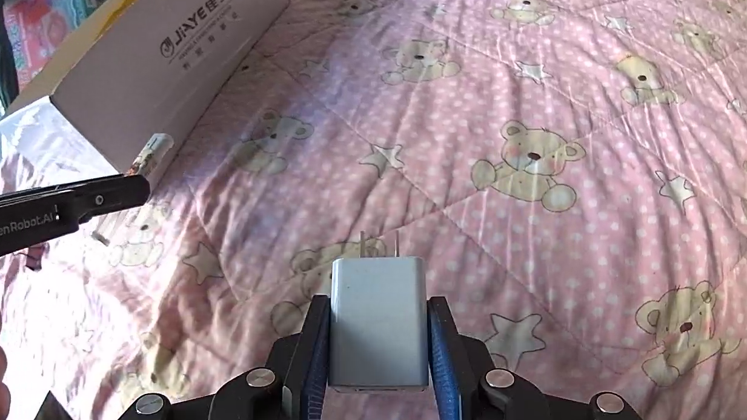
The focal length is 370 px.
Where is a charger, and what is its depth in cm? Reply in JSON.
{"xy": [378, 299], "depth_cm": 10.9}
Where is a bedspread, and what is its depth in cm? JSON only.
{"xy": [607, 121], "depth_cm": 20.1}
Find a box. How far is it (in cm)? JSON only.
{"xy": [145, 64], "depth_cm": 23.6}
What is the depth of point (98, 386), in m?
0.177
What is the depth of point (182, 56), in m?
0.271
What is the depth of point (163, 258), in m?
0.225
